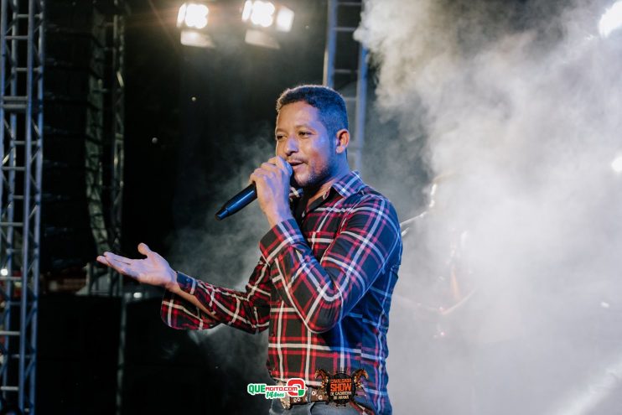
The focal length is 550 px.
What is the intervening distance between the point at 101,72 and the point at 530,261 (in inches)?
172

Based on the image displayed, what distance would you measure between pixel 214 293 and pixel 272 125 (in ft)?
11.0

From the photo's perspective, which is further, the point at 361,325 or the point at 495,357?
the point at 495,357

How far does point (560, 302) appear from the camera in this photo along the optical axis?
4.78m

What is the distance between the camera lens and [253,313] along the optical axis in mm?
1812

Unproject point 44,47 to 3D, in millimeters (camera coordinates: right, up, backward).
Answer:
(-2172, 1306, -4457)

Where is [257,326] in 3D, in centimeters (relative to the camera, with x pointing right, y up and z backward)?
(-18, -40, -182)

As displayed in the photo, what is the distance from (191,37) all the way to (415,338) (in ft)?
10.7

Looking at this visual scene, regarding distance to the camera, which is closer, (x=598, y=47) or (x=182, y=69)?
(x=598, y=47)

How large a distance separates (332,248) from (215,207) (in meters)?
3.78

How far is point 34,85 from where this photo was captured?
14.0 feet

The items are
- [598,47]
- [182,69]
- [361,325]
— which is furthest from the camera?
[182,69]

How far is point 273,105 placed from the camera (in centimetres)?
499

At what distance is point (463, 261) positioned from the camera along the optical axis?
4566mm

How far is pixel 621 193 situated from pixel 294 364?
13.3 ft

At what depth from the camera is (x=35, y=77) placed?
4.29 meters

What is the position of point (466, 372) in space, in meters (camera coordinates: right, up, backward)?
(1.28, -1.35, -4.48)

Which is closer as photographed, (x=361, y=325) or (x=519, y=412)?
(x=361, y=325)

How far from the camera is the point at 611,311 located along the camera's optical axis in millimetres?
4527

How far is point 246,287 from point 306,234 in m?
0.37

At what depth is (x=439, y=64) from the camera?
4.63 m

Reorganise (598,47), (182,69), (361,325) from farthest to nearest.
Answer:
(182,69) > (598,47) > (361,325)

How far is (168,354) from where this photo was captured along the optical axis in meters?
5.04
